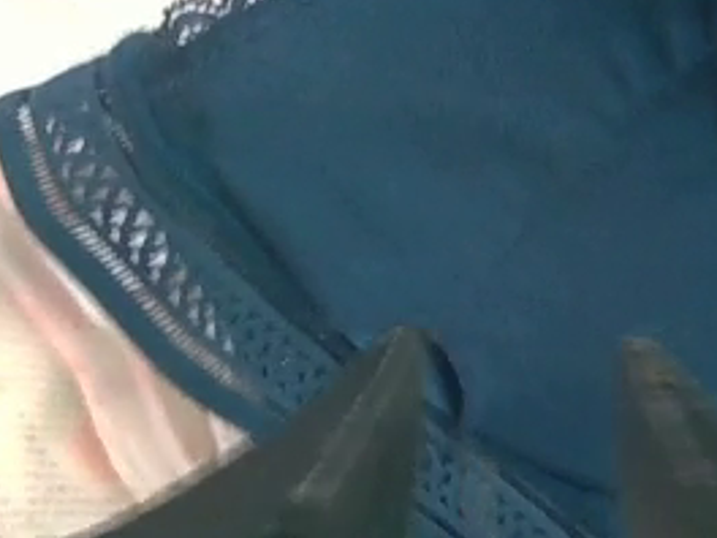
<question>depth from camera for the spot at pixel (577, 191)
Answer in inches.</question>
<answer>Roughly 8.3 in</answer>
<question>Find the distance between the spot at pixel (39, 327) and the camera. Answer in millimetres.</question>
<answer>Roughly 303 mm</answer>
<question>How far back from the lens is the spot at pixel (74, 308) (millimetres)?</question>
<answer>Roughly 294 mm</answer>
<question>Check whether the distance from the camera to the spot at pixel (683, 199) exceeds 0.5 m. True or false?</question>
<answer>False</answer>
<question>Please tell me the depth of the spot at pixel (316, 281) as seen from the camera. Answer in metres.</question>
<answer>Roughly 0.216 m</answer>
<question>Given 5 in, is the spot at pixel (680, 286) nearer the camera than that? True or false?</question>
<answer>False</answer>
